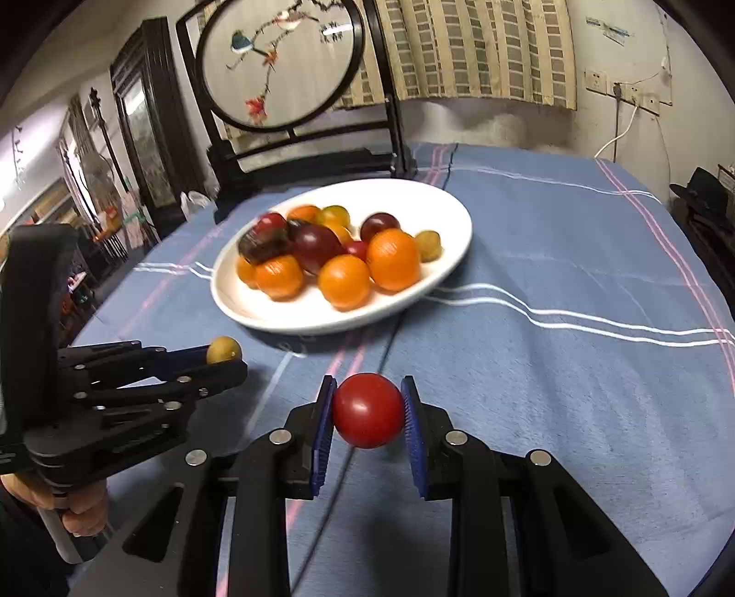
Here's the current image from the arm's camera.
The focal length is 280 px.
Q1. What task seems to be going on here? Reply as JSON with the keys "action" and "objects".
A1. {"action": "picking up and moving with grippers", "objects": "round fruit"}

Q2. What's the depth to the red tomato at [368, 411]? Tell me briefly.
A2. 4.0 inches from the camera.

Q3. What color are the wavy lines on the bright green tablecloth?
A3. The tablecloth is blue, not bright green, and its wavy lines are white and pink.

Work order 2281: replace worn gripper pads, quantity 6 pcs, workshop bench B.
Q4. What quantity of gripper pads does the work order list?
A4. The work order lists 6 pcs of gripper pads.

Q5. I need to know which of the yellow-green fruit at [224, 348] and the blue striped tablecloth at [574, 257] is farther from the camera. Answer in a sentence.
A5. The more distant is the blue striped tablecloth.

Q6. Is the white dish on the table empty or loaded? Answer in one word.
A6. Loaded

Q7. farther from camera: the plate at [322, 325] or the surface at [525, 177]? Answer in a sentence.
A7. The surface at [525, 177] is further away.

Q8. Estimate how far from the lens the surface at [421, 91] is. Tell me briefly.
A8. Close to 29.1 inches.

